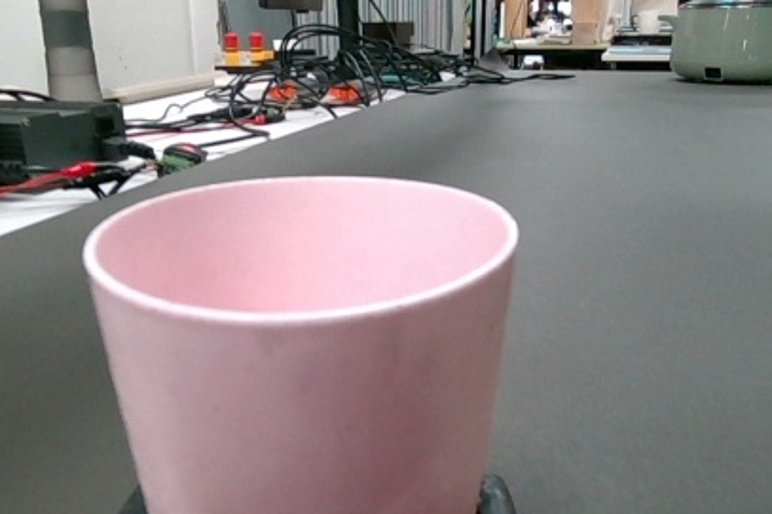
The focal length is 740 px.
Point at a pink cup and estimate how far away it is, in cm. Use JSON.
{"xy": [300, 327], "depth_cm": 9.4}
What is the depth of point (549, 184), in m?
0.545
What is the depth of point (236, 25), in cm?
263.0
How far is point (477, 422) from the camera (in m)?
0.118
